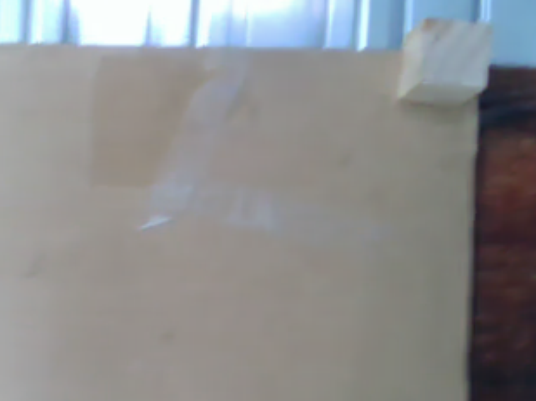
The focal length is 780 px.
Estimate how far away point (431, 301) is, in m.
0.38
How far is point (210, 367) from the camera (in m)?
0.37
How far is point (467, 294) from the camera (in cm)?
38.0
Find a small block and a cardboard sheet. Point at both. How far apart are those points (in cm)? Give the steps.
Small block: pixel (446, 47), depth ≈ 34.5 cm
Cardboard sheet: pixel (87, 346), depth ≈ 36.5 cm
Offset in the image plane ≈ 20.8 cm
Depth offset = 36.5 - 34.5 = 2.0 cm
Straight-line distance = √(offset in the image plane² + depth offset²) = √(20.8² + 2.0²) = 20.9 cm
